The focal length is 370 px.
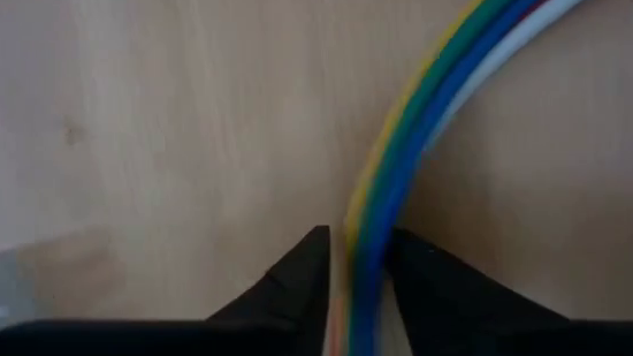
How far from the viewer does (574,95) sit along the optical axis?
86 mm

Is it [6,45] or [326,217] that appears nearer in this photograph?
[326,217]

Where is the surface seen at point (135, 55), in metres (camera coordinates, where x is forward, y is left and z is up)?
(0.123, 0.059, 0.040)

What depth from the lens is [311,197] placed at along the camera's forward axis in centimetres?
10.8

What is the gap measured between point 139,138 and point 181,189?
0.022 metres

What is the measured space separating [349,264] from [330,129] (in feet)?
0.122

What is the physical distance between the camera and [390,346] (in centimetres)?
10.1

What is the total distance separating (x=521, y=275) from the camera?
92 millimetres

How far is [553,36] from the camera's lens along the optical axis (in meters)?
0.083

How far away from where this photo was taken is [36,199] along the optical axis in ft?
0.460

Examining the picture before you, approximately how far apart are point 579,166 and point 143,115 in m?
0.127

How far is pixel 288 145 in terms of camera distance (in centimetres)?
10.9

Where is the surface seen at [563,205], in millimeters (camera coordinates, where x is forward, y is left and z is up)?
(88, -61, -7)

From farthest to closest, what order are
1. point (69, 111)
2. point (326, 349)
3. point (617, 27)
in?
1. point (69, 111)
2. point (326, 349)
3. point (617, 27)

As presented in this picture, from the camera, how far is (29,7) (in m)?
0.134

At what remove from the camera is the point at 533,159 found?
0.294ft

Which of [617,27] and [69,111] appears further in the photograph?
[69,111]

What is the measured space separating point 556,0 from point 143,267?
139mm

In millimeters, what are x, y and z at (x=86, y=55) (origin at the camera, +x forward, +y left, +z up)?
(128, 78, 41)

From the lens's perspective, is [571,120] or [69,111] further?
[69,111]

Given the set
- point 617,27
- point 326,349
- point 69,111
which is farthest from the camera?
point 69,111

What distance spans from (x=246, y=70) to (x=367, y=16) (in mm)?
38

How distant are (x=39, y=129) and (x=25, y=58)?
0.026m
